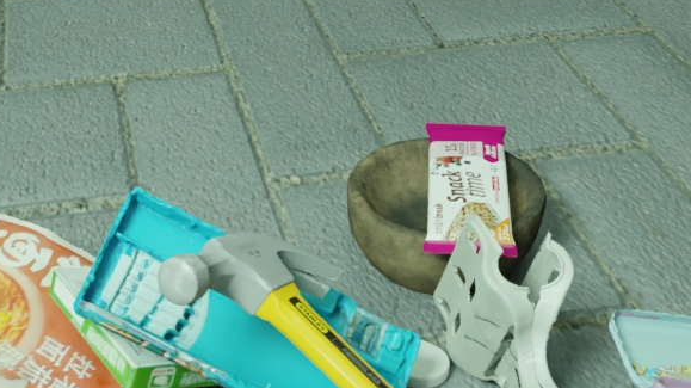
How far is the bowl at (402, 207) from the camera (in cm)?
91.5
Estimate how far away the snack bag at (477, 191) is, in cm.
87.7
